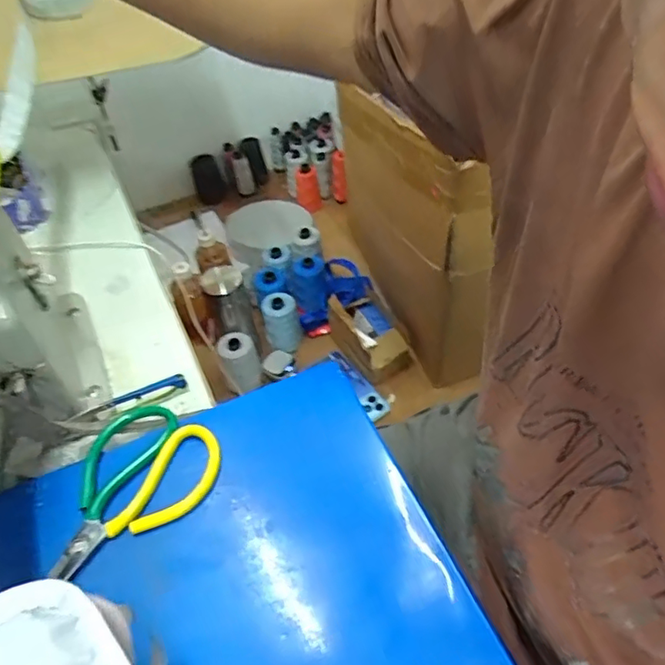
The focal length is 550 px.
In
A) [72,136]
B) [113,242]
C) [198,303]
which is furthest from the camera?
[198,303]

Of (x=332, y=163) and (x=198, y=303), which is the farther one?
(x=332, y=163)

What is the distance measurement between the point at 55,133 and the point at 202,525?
73.0 centimetres

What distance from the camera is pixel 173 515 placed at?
0.43 m

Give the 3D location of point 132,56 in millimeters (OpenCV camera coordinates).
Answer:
(-233, -322, 640)

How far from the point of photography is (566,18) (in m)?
0.27

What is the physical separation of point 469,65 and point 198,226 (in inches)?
46.14

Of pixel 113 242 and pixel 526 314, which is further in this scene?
pixel 113 242

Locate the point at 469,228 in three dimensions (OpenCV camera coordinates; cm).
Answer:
(17.4, -13.3, 69.9)

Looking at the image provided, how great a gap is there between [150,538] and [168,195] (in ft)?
3.68

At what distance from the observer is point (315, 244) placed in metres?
1.14

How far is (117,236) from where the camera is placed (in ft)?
2.27

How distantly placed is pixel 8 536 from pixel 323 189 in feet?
3.46

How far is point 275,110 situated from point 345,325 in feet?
2.09

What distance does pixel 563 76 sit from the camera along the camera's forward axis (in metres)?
0.28

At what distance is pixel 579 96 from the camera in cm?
27.3

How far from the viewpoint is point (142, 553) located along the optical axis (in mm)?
414

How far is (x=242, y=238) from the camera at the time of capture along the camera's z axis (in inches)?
49.55

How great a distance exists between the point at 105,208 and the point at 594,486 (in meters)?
0.67

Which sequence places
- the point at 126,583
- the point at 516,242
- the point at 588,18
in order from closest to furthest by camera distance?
the point at 588,18 → the point at 516,242 → the point at 126,583

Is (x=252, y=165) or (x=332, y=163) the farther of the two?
(x=252, y=165)

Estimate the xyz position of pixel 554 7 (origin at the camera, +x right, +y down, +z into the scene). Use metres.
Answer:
(0.110, -0.161, 0.271)

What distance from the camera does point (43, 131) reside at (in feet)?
2.82
